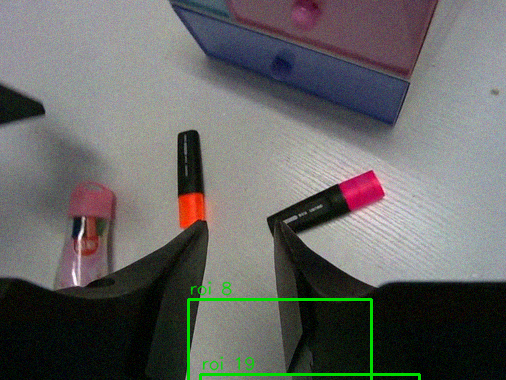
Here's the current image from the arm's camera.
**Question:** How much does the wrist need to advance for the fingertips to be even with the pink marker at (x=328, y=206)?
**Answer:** Approx. 8.3 centimetres.

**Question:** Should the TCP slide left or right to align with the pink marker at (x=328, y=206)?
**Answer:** Right.

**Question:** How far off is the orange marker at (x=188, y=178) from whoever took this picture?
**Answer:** Approx. 31.9 centimetres.

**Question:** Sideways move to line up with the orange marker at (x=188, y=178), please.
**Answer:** Left by 6.1 centimetres.

